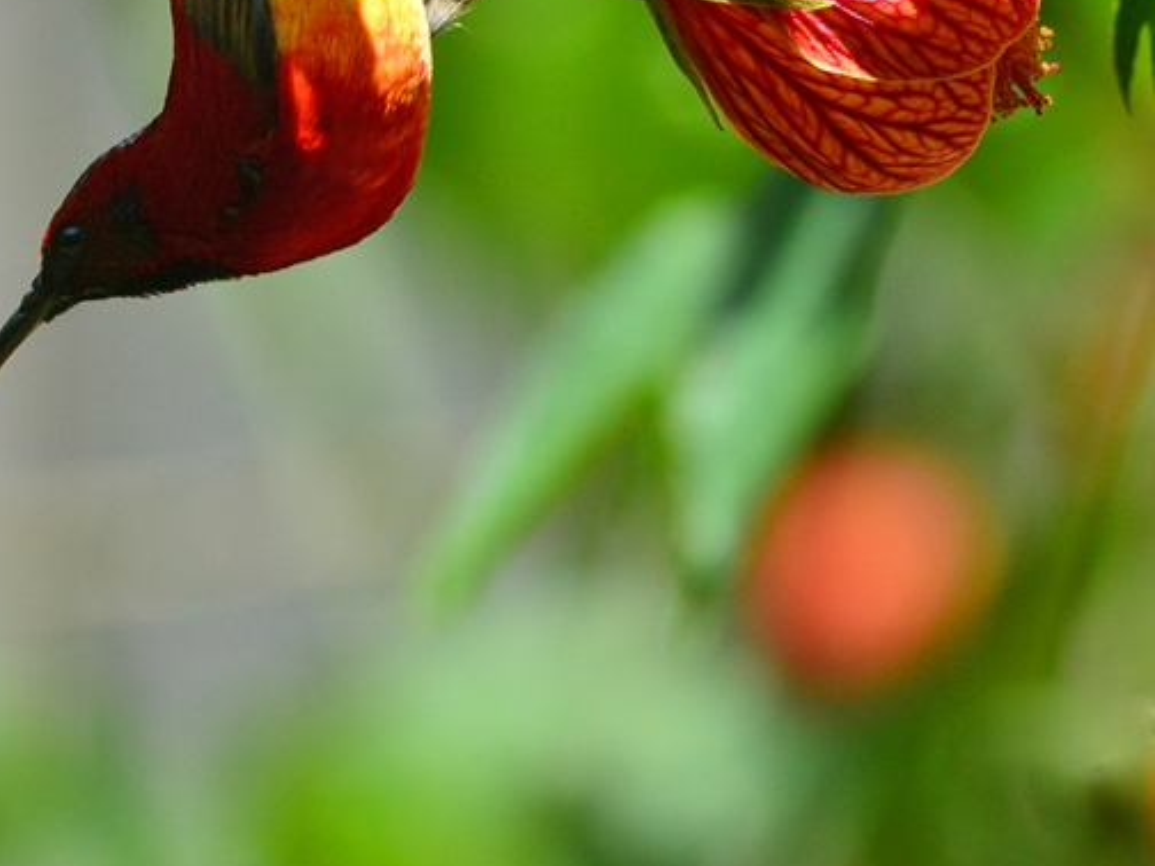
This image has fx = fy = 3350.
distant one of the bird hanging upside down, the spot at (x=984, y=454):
the spot at (x=984, y=454)
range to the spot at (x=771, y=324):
34 centimeters
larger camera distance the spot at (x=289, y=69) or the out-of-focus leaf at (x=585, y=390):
the out-of-focus leaf at (x=585, y=390)
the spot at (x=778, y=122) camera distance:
24 centimeters
